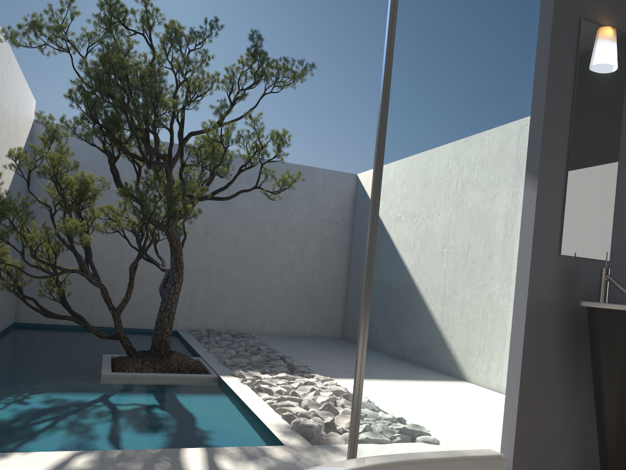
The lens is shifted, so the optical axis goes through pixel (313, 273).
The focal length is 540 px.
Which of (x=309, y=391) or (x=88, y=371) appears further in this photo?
(x=88, y=371)

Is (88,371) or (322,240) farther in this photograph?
(322,240)

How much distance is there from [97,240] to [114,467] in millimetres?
5690

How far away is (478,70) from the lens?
2.83 meters

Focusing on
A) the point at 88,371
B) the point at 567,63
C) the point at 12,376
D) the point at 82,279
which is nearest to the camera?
the point at 567,63

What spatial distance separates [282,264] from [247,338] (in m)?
1.48

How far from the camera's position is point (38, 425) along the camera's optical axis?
3.20m

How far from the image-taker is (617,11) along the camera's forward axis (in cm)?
300

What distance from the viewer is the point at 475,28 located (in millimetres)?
2813

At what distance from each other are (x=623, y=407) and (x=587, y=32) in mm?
1966

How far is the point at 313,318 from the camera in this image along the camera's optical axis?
8823mm

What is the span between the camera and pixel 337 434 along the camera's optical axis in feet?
10.9

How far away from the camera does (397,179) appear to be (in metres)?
2.68

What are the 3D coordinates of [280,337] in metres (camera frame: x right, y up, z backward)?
(-0.51, -0.98, -8.38)

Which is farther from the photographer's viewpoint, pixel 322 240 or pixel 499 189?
pixel 322 240

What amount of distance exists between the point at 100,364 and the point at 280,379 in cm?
177

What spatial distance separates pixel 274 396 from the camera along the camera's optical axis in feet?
14.1

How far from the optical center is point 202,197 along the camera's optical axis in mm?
4688

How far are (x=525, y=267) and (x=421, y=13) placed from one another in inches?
55.2

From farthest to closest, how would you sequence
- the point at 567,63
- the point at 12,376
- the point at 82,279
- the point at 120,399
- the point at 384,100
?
the point at 82,279 > the point at 12,376 > the point at 120,399 > the point at 567,63 > the point at 384,100

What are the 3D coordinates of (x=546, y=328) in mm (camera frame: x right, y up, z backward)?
(1245, -291, -2886)

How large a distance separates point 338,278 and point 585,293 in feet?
20.0

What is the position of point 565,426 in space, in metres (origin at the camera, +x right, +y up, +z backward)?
(1.38, -0.83, -2.95)
